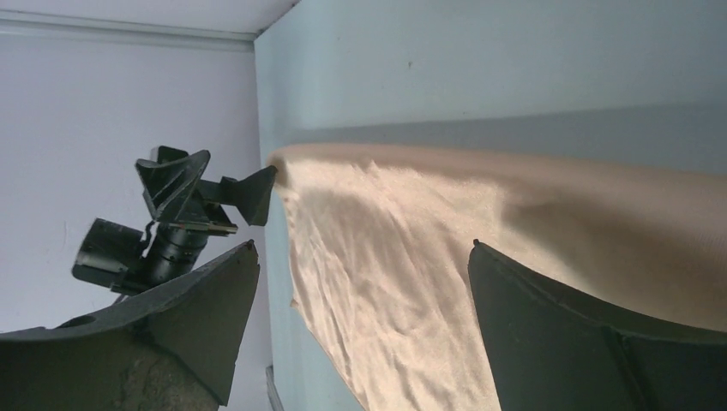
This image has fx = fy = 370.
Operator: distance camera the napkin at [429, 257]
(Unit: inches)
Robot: Approximately 8.9 in
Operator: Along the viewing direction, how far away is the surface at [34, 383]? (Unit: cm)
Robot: Approximately 5.1 cm
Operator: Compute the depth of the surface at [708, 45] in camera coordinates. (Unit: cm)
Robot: Approximately 10.0 cm
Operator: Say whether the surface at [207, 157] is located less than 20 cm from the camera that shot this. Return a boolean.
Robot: False
